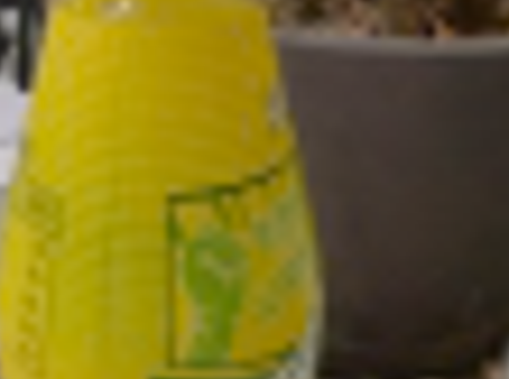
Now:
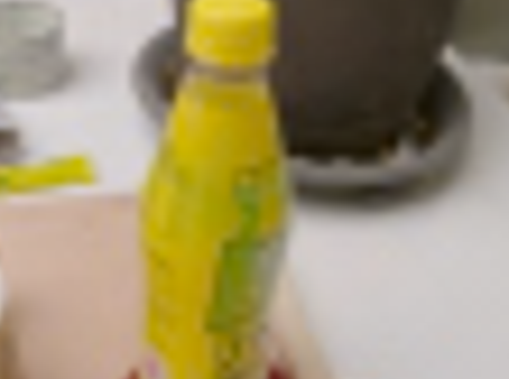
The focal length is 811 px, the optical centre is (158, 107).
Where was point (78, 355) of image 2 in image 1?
out of view
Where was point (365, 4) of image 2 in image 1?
[456, 171]
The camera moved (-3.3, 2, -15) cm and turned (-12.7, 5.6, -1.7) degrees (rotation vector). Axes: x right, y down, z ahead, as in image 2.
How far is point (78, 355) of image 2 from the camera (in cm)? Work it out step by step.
Same point in image 1: out of view, so can't triangulate
Estimated depth: about 43.4 cm
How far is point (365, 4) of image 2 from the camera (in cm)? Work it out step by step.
Same point in image 1: (456, 171)
Lens distortion: too large to triangulate
Estimated depth: about 51.0 cm
